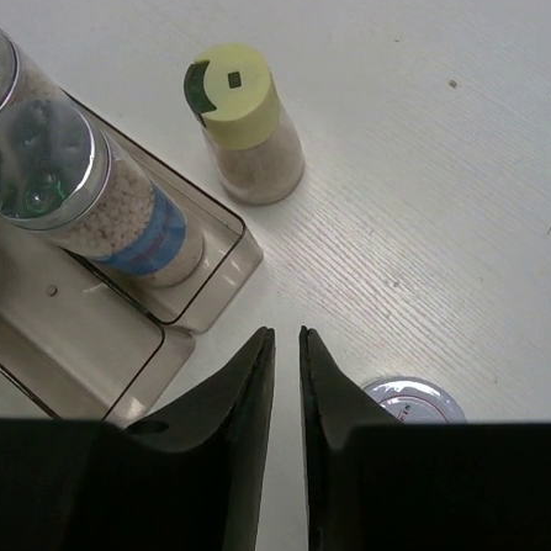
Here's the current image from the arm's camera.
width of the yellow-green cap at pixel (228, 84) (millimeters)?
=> 44mm
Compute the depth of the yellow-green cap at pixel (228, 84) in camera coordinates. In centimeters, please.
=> 25.4cm
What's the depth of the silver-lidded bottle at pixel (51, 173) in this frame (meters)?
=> 0.202m
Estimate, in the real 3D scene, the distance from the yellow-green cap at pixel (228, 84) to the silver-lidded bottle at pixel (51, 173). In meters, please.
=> 0.103m
